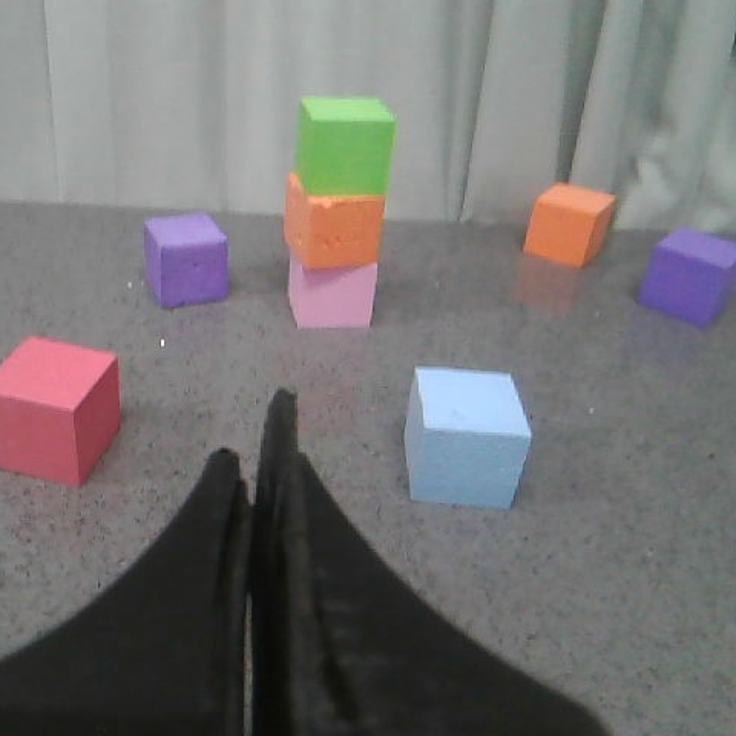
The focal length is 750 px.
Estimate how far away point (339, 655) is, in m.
0.062
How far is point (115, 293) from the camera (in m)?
0.661
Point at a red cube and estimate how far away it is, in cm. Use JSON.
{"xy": [52, 397], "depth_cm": 43.1}
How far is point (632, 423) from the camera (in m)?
0.534
